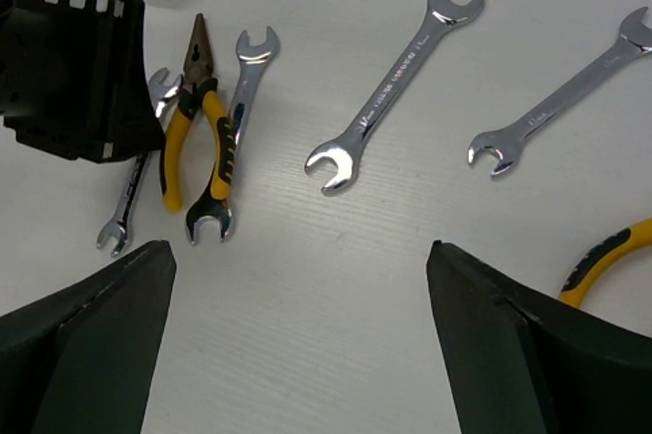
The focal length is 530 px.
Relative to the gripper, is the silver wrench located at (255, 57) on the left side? yes
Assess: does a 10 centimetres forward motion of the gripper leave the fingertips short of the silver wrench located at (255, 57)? yes
